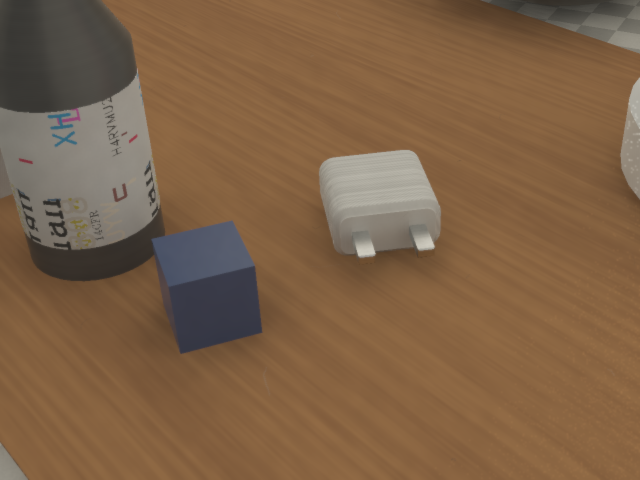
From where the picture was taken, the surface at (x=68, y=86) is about 0.311 m away.
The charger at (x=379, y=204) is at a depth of 0.350 m.
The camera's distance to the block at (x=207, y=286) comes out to 0.308 m.
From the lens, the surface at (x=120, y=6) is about 0.592 m away.
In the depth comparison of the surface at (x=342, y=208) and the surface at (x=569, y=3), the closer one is the surface at (x=342, y=208).
